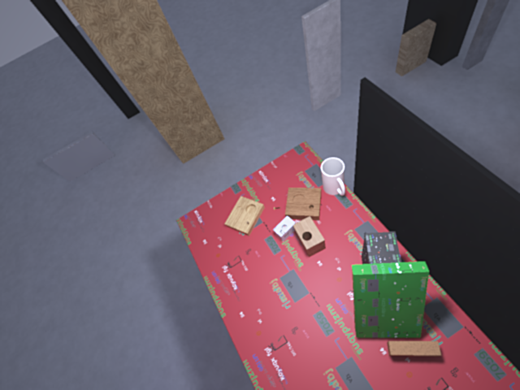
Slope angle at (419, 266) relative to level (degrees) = 28
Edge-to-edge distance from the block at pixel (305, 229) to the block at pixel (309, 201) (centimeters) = 2
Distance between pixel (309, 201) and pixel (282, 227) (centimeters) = 13
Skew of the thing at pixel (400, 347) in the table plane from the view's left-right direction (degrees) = 1
